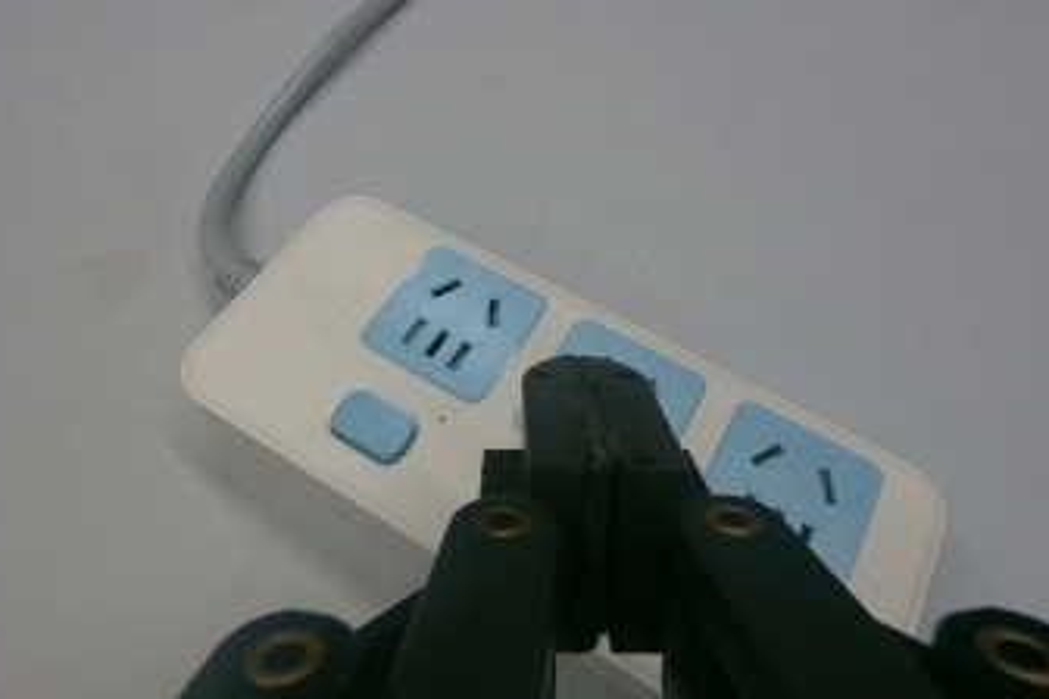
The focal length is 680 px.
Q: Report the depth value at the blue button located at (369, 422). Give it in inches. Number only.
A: 5.9
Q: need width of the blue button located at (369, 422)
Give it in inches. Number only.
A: 0.5
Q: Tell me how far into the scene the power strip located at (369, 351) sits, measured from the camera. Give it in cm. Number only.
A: 16.0
